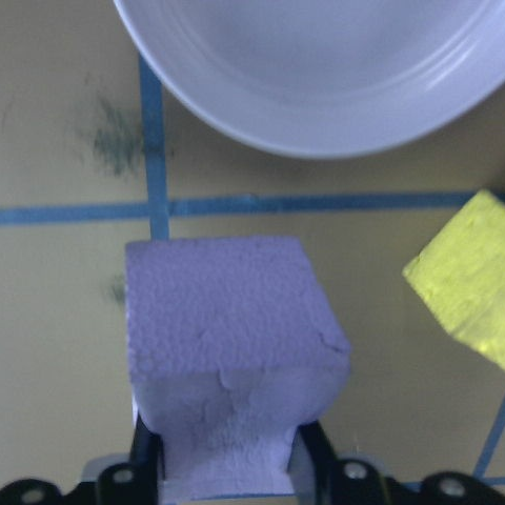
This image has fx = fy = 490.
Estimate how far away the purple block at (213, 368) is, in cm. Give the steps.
Physical span ~ 5.5 cm
Opposite edges: (130, 373), (349, 362)
Apparent span = sqrt((349 - 130)**2 + (373 - 362)**2) = 219 px
Depth = focal length * physical span / apparent span = 490 * 5.5 / 219 = 12.3 cm
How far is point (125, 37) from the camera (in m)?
0.22
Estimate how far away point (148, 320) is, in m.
0.13
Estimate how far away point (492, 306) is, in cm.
22.7
